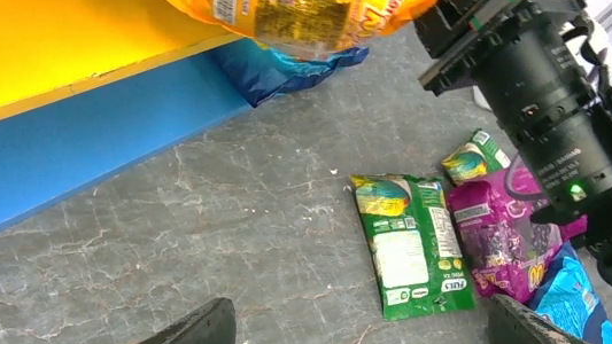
The smaller green packet near (417, 256) would fall on which page of a book spread, left or right, if the image is printed mirrored?

left

Should a person facing the camera turn left to look at the purple candy bag near (511, 245)?

yes

